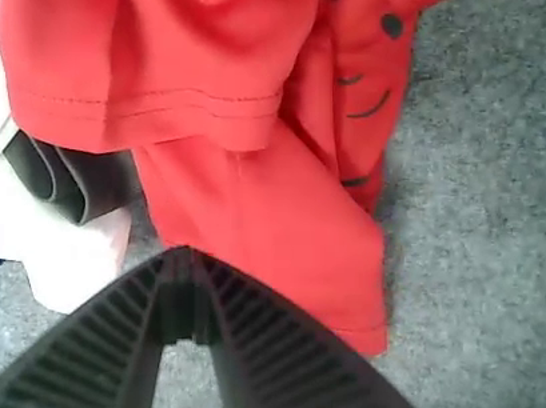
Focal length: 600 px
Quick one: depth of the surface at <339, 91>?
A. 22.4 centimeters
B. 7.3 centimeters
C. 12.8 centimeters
A
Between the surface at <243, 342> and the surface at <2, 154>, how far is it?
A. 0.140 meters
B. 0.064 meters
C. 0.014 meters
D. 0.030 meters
A
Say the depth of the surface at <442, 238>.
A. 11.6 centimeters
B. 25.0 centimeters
B
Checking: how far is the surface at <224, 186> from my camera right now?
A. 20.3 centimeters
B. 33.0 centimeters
A
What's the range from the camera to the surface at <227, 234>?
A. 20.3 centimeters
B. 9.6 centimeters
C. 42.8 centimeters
A
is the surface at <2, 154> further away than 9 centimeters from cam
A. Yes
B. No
A
